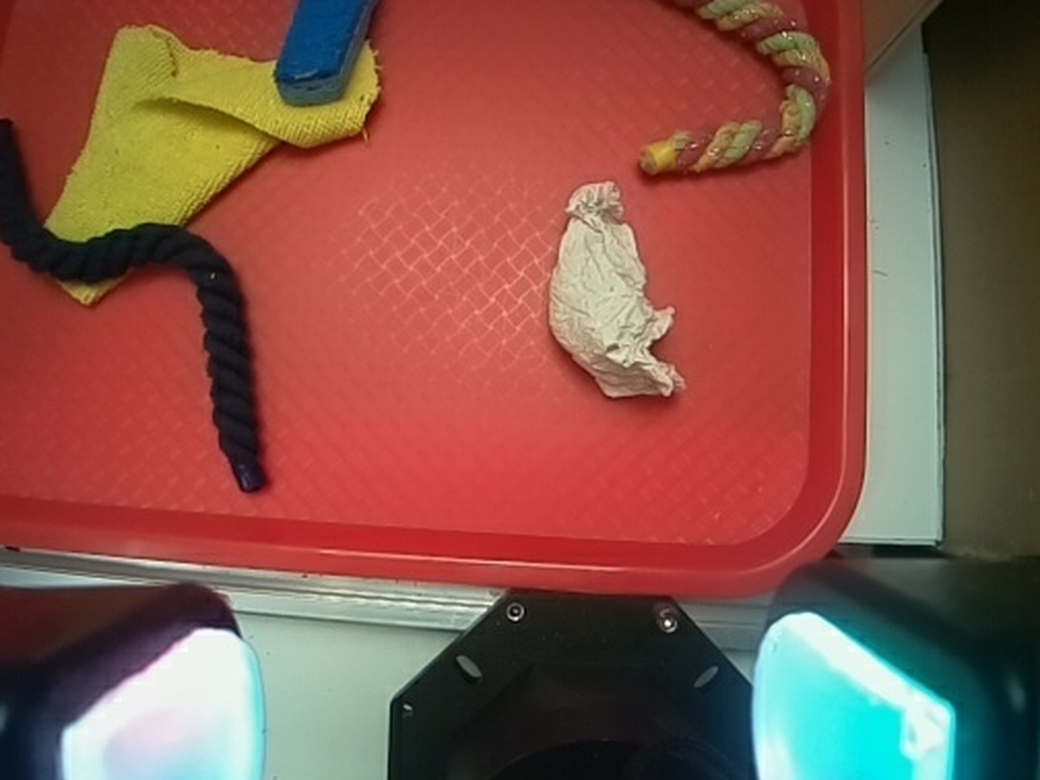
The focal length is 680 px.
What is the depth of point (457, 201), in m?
0.291
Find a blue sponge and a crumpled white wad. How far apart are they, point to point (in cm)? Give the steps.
Blue sponge: pixel (327, 27), depth ≈ 27.3 cm
Crumpled white wad: pixel (611, 289), depth ≈ 25.1 cm
Difference across the image ≈ 15.7 cm
Depth difference = 27.3 - 25.1 = 2.2 cm
Distance = sqrt(difference across the image^2 + depth difference^2) = sqrt(15.7^2 + 2.2^2) = 15.9 cm
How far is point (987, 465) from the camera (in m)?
0.259
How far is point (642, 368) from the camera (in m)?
0.251
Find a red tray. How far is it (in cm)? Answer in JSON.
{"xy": [477, 498], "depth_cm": 28.1}
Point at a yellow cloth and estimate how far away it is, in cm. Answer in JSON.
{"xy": [190, 112], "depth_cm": 28.8}
